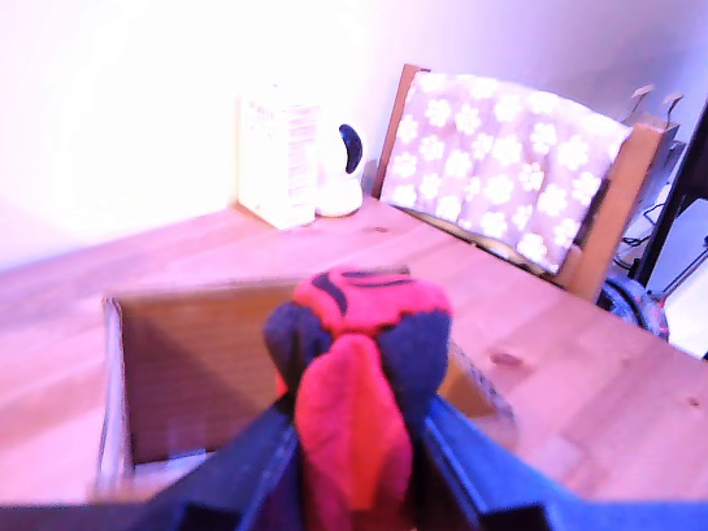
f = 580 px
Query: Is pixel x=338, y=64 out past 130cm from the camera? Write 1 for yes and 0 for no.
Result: 0
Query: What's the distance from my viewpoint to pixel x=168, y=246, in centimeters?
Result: 63.2cm from the camera.
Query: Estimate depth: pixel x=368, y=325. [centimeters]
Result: 9.0cm or so.
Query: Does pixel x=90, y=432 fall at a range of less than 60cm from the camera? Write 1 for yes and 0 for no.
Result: 1
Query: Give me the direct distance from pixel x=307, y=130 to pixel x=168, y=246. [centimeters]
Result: My estimate is 19.9cm.
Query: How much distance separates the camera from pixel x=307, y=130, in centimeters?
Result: Estimated at 65.2cm.
